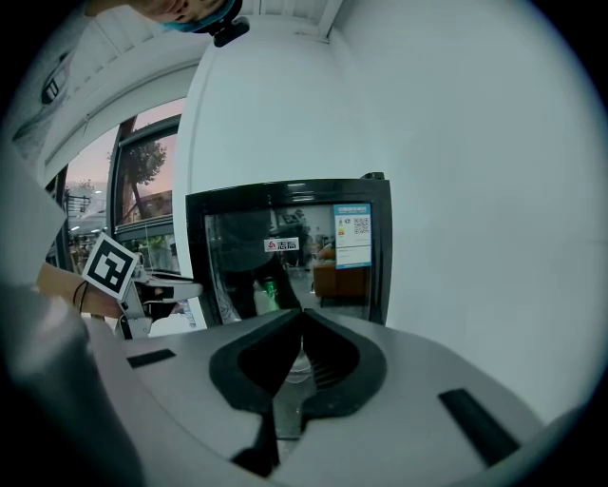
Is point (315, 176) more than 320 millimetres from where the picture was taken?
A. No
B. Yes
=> B
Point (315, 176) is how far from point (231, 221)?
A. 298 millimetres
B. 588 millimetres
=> B
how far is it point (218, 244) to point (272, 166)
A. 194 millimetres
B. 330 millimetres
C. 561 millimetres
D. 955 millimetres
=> C
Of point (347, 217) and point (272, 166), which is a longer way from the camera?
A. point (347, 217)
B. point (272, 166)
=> B
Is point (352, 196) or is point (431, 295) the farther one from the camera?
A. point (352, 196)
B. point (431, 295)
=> B
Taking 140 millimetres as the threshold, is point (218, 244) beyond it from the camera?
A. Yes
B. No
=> A
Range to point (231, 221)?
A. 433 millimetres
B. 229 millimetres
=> B
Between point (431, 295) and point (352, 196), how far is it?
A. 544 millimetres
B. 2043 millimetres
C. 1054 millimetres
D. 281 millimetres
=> A
